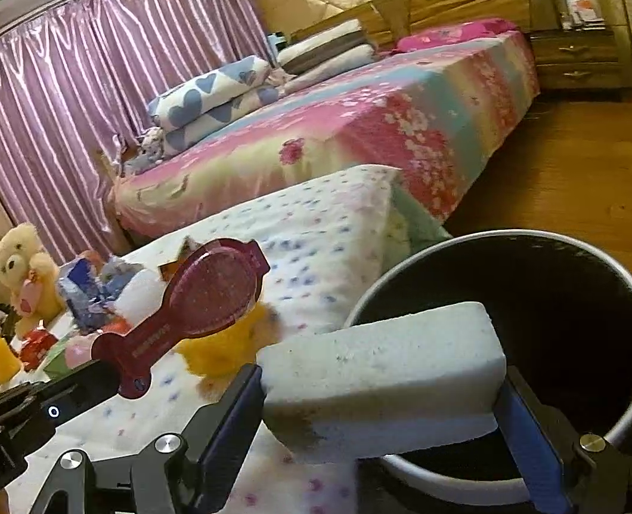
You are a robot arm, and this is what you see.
1. Farther one, the spot at pixel [293, 10] or the spot at pixel [164, 348]?
the spot at pixel [293, 10]
2. the depth at the spot at pixel [380, 474], in cm? Roughly is fine.
approximately 18 centimetres
3. what is distance of the spot at pixel [609, 349] to the camera
Use cm. Roughly is fine.
approximately 18 centimetres
4. What's the distance between the spot at pixel [312, 41] and the spot at pixel [380, 474], in cm? Roughly is fine.
approximately 215 centimetres
5. Report the depth difference of the spot at pixel [223, 26] with respect to the spot at pixel [312, 41]. Use cm. Roughly is fine.
approximately 93 centimetres
6. depth of the spot at pixel [509, 257]
Use cm. Roughly is fine.
approximately 26 centimetres
7. Could you work out the distance between the spot at pixel [164, 348] and the spot at pixel [609, 349], in cm? Roughly is fine.
approximately 28 centimetres
